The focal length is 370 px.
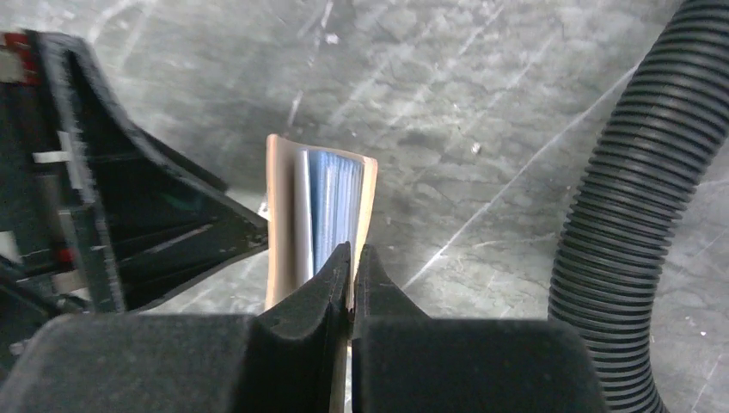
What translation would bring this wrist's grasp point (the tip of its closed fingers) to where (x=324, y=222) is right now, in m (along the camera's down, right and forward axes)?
(-0.010, -0.017, 0.032)

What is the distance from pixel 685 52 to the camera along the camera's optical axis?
0.16 meters

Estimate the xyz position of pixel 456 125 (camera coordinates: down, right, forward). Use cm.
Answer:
(-4.7, 5.1, 22.1)

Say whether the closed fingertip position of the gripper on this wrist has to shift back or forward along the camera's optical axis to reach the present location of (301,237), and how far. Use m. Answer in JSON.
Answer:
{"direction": "forward", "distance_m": 0.035}

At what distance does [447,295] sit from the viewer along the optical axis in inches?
9.20

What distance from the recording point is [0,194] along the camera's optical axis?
0.13 metres

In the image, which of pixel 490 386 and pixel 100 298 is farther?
pixel 100 298

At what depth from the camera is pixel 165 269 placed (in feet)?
0.53

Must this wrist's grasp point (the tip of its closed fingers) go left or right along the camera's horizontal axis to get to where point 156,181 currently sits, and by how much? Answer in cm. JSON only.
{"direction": "left", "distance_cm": 7.9}

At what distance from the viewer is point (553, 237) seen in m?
0.22

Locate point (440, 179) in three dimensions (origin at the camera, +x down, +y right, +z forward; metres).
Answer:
(-0.015, 0.042, 0.226)

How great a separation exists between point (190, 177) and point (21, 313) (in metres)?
0.08

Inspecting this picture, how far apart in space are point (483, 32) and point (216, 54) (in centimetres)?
17.3

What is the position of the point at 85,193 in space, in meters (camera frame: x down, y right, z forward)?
(-0.004, -0.095, 0.123)

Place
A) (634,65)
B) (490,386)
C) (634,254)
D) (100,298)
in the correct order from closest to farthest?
(490,386) < (100,298) < (634,254) < (634,65)

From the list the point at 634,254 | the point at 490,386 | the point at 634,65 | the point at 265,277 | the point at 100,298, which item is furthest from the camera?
the point at 265,277

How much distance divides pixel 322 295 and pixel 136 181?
9.9 centimetres

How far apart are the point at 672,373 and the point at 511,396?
0.26m

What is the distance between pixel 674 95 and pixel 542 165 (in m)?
0.07

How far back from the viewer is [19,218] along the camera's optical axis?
13.3cm

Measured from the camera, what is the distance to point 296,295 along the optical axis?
0.301 ft

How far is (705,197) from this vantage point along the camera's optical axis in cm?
19.6

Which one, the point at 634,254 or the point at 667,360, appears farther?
the point at 667,360

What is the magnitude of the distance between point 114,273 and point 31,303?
0.04 m

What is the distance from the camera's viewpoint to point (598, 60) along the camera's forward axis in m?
0.20

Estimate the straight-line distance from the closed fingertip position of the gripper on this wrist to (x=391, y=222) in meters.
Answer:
0.09

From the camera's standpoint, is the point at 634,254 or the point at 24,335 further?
the point at 634,254
